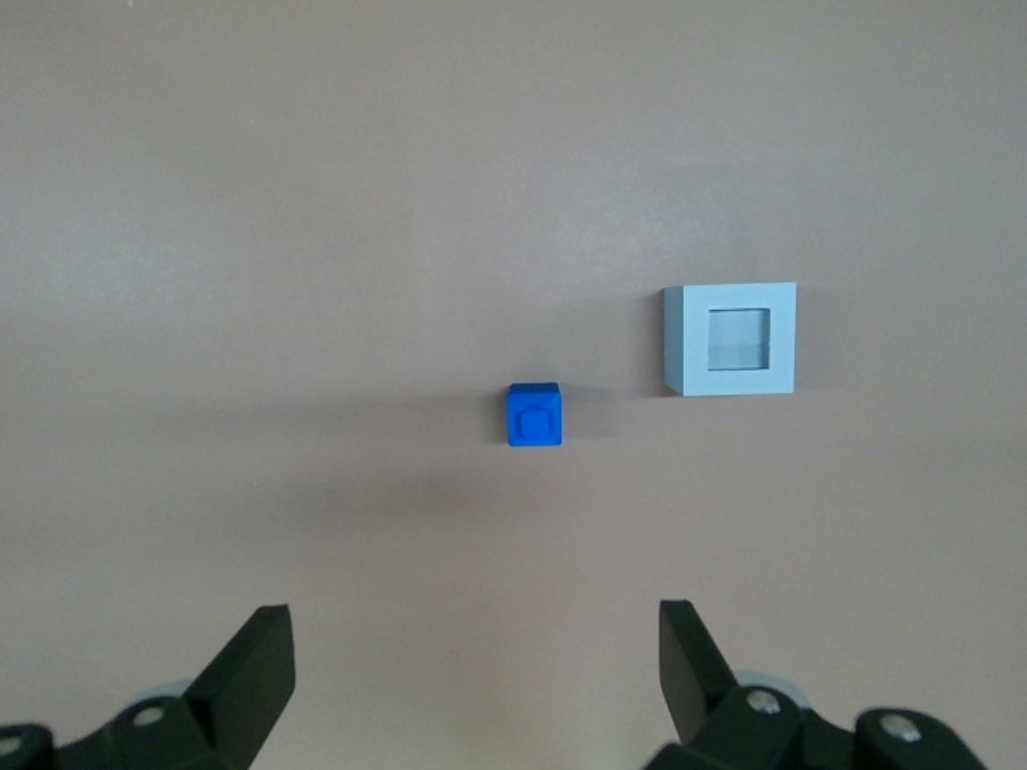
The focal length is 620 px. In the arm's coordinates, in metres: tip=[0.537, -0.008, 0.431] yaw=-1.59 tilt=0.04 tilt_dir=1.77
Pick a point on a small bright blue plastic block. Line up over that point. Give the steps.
Small bright blue plastic block: at (533, 405)
Spot straight below the gripper: (528, 382)
Offset right in the picture ≈ 0.005 m
Offset up in the picture ≈ -0.013 m
Picture right, in the arm's axes = (cos(yaw), sin(yaw)) = (cos(-1.59), sin(-1.59)) = (-0.019, -1.000)
Picture up, in the arm's axes = (-sin(yaw), cos(yaw)) = (1.000, -0.019)
Move = offset right × picture right + offset up × picture up = 0.005 × (-0.019, -1.000) + (-0.013) × (1.000, -0.019) = (-0.013, -0.005) m
New position = tip + move = (0.537, -0.008) + (-0.013, -0.005) = (0.524, -0.013) m
Distance to move = √((-0.013)² + (-0.005)²) = 0.014 m
Lined up to begin with (within 0.02 m)? 0.014 < 0.02, so yes
